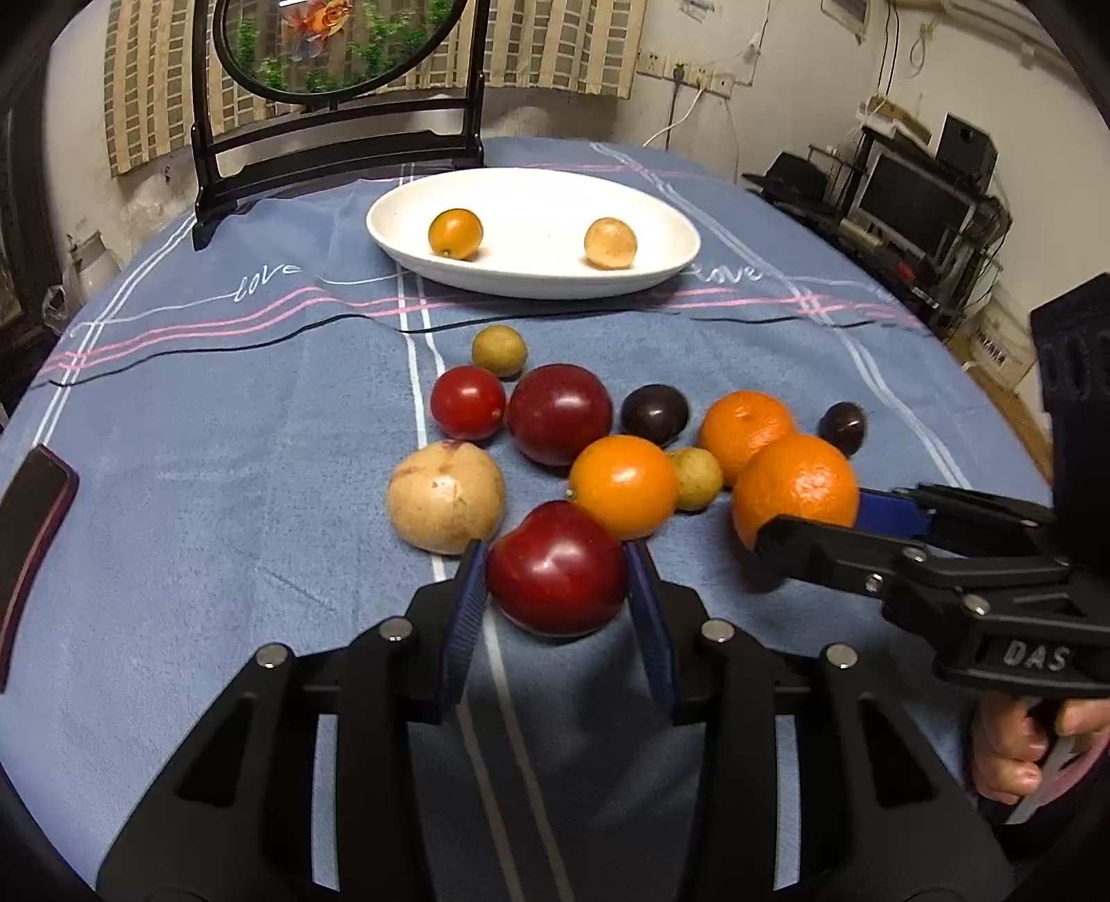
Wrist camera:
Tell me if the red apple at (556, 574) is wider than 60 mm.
nope
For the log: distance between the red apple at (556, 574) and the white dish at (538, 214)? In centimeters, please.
around 33.9 cm
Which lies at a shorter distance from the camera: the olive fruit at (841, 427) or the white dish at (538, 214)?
the olive fruit
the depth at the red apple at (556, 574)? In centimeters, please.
around 10.9 cm
